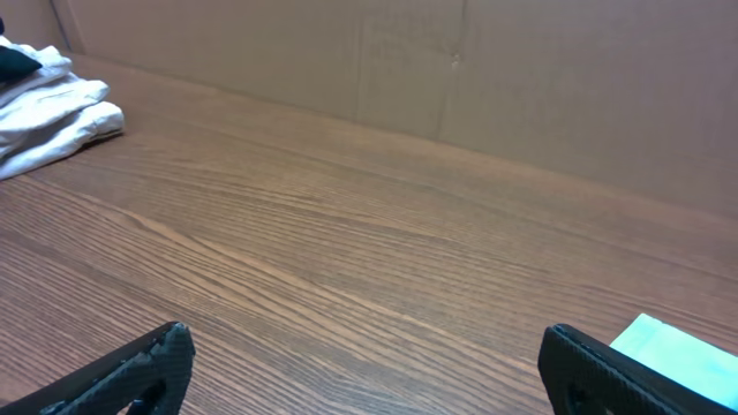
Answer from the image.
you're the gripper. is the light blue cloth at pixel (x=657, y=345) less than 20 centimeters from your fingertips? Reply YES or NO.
NO.
